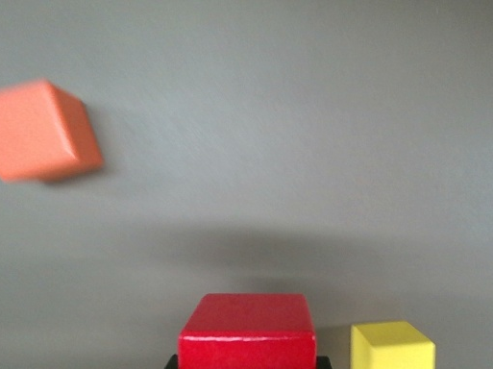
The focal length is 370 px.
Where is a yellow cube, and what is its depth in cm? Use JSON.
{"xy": [392, 356], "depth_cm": 27.3}
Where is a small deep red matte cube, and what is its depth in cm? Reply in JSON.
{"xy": [247, 346], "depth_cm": 13.5}
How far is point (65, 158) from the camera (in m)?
0.231
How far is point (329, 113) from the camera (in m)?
0.294
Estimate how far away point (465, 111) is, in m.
0.305
